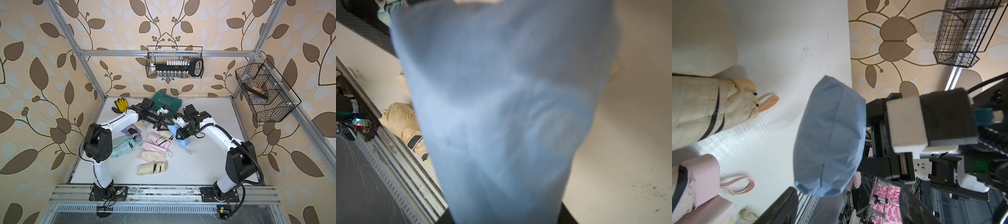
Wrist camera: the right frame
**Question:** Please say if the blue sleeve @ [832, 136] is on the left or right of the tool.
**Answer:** left

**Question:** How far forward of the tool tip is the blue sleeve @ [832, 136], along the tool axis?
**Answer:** about 8 mm

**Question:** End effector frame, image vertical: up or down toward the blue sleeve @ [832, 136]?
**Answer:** up

